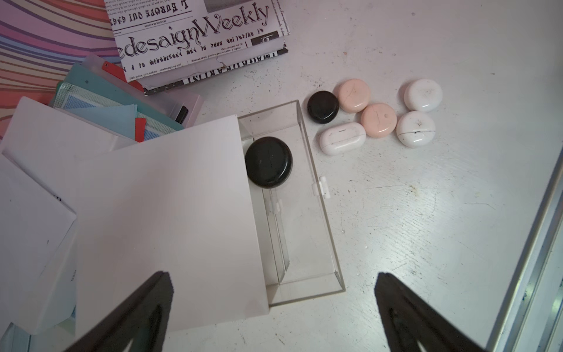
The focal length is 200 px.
What's the left-right and up-down distance between where the gripper is pointing and the newspaper near (198, 39)? Use m. Tell me briefly.
0.126 meters left and 0.122 meters up in the gripper frame.
By how much should the gripper move forward to bring its tips level with the newspaper near (198, 39)? Use m. Tell me briefly.
About 0.288 meters, forward only.
